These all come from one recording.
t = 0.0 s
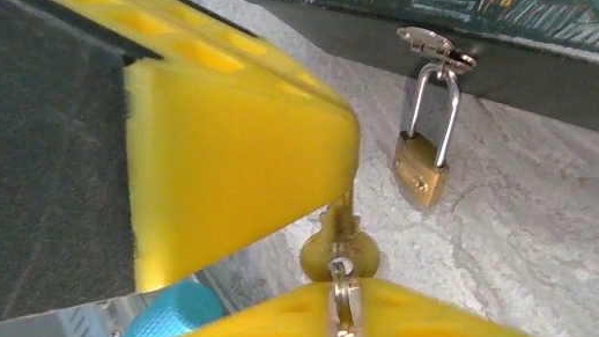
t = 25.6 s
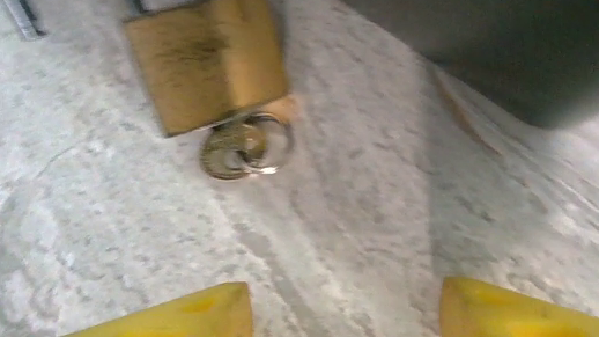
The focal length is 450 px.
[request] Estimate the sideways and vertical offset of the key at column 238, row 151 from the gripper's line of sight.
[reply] Left 2.6 cm, then up 2.0 cm.
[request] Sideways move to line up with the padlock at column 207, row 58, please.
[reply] Left 2.9 cm.
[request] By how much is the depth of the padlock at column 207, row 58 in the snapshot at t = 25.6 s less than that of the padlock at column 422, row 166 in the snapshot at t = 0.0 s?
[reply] 11.5 cm.
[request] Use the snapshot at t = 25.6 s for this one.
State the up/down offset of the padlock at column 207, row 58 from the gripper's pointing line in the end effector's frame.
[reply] Up 4.6 cm.
